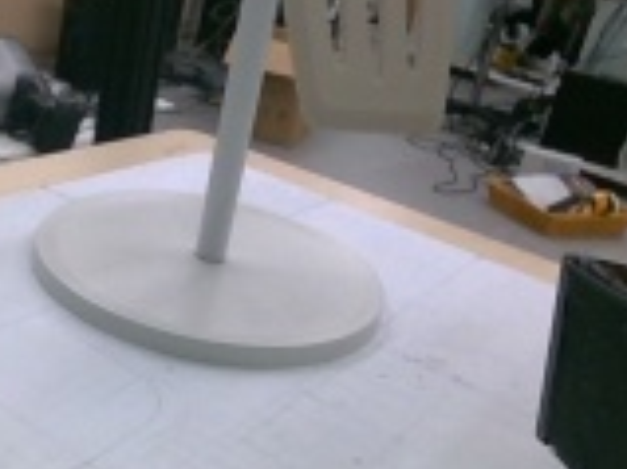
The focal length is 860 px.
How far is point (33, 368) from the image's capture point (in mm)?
370

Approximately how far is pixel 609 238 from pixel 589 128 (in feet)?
1.99

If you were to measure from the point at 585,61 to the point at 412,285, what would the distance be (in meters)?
3.48

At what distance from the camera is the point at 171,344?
0.41 m

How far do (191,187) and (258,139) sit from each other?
2.31 m

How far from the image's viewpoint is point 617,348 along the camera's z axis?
9.5 centimetres

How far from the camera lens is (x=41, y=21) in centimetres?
291.5

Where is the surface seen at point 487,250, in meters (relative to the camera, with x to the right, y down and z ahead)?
(0.131, 0.013, 0.702)

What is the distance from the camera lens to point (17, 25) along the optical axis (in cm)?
282.6

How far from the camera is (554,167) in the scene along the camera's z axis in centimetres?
319.8

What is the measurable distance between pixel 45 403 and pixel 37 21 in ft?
9.24

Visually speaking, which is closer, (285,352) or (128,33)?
(285,352)

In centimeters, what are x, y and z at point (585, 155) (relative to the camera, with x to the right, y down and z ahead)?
(99.4, -29.3, 344.2)

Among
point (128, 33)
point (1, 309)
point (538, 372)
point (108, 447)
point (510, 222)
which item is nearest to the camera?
point (108, 447)

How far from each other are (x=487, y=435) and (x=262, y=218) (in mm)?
225

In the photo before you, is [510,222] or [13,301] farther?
[510,222]

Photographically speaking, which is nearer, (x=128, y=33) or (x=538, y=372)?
(x=538, y=372)

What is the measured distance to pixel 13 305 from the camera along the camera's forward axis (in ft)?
1.37

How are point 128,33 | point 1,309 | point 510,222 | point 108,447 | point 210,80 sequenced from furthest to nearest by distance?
point 210,80, point 510,222, point 128,33, point 1,309, point 108,447

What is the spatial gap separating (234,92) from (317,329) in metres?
0.14

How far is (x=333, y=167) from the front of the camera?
9.517 ft

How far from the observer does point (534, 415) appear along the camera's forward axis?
44.8cm

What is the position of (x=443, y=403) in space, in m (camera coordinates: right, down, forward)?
(0.062, 0.084, 0.436)
